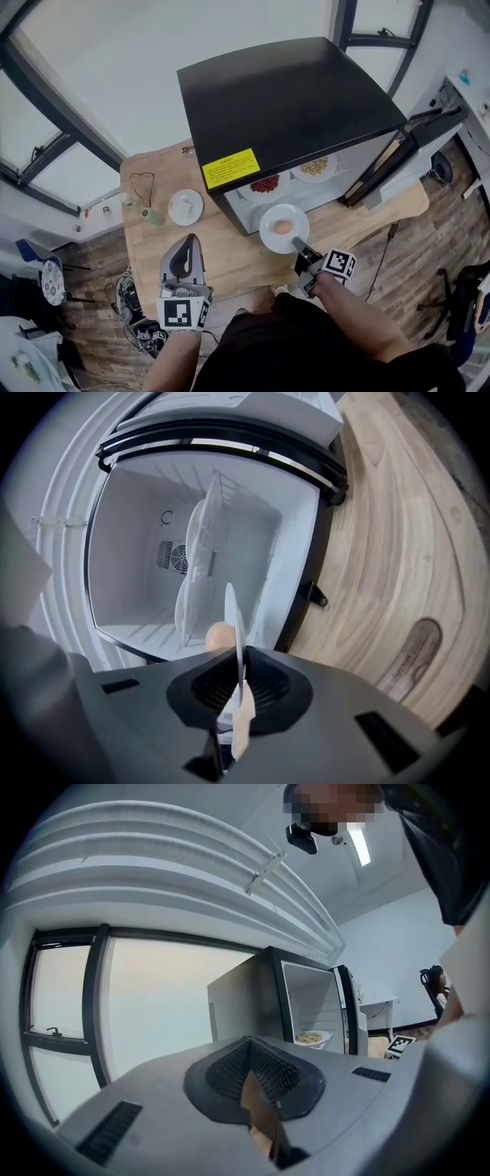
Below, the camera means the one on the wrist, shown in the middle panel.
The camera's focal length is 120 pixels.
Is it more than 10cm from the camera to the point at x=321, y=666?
no
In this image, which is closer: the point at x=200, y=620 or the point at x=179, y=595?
the point at x=179, y=595
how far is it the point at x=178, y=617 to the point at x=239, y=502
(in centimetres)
29.7cm
